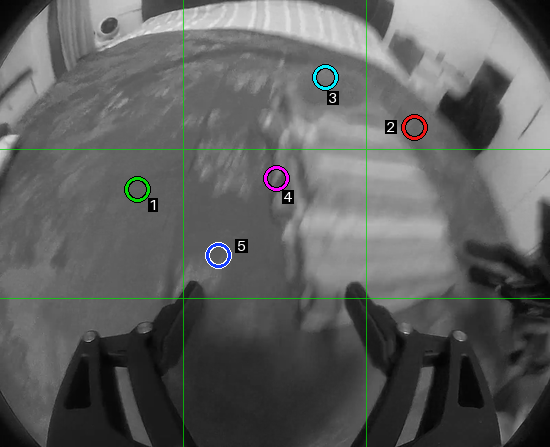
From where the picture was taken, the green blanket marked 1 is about 15.3 centimeters away.
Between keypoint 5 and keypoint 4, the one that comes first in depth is keypoint 5.
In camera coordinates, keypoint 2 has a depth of 34.6 centimeters.
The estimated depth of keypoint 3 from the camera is 35.9 centimeters.
